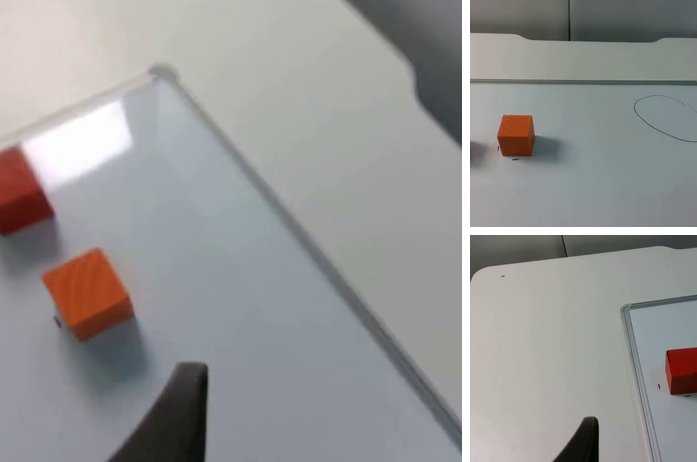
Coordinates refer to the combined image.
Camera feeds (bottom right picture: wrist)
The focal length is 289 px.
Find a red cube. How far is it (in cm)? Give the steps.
Location: (686, 370)
Edges: (684, 348), (688, 393)
Span in pixels = sqrt((688 - 684)^2 + (393 - 348)^2) = 45 px
Actual span: about 6.8 cm
Depth = focal length * actual span / span in pixels = 289 * 6.8 / 45 = 43.7 cm
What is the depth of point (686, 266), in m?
0.681
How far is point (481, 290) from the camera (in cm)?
68.5
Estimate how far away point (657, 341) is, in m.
0.526
